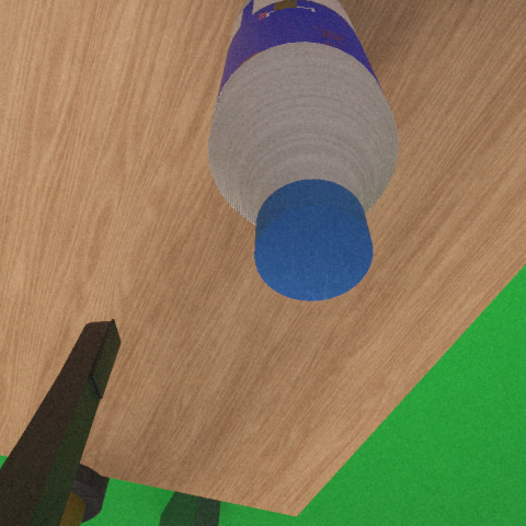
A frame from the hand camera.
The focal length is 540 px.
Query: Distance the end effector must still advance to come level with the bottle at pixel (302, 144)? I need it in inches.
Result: 1.6 in along the approach axis.
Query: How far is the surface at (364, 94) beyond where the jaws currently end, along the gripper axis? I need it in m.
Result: About 0.064 m along the axis.
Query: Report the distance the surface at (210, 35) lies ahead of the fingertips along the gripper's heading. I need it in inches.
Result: Approx. 7.7 in.
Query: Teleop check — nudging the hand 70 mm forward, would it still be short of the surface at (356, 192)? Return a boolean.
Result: False
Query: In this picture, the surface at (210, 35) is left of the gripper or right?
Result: My answer: left.
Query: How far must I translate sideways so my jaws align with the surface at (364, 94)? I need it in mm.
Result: Estimate: 11 mm to the right.
